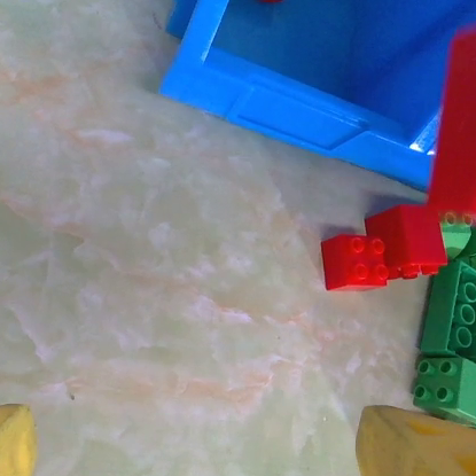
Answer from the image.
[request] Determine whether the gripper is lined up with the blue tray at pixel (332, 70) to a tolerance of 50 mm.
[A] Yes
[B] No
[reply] B
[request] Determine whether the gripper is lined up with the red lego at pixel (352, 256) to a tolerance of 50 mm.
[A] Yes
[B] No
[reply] B
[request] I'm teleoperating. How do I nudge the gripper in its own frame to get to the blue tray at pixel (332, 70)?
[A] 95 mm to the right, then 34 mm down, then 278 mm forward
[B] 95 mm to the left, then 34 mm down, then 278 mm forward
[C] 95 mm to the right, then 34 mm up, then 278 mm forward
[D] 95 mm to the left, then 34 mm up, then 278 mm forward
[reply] C
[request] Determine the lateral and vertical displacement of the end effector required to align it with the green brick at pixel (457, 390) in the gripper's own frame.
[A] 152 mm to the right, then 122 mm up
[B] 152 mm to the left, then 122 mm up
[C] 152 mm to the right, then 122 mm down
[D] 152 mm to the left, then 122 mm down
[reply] C
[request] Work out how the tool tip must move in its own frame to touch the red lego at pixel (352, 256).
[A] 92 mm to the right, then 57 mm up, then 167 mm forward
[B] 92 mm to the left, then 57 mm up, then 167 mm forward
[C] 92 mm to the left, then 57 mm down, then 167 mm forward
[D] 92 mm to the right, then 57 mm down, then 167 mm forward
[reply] D
